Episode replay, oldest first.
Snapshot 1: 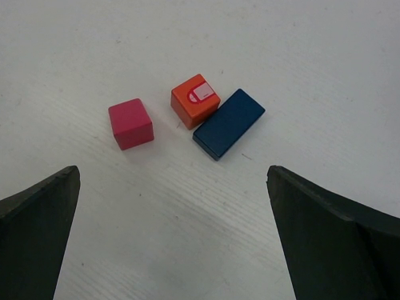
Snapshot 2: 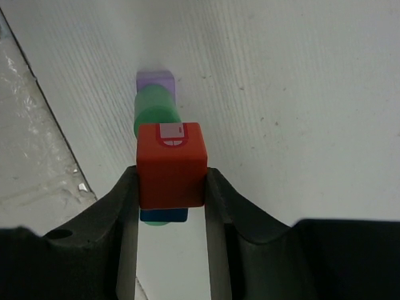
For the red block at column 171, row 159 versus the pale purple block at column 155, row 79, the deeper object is the pale purple block.
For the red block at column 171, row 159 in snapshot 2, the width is 30 millimetres.
